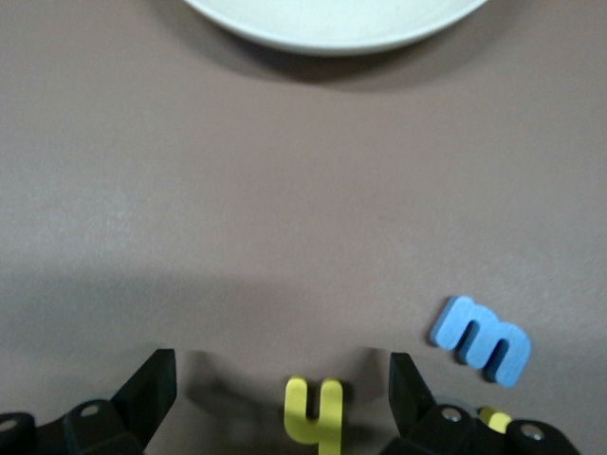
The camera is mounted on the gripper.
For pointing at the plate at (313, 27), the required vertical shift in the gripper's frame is up.
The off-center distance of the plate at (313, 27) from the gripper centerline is 0.014 m right.
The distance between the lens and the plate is 0.179 m.
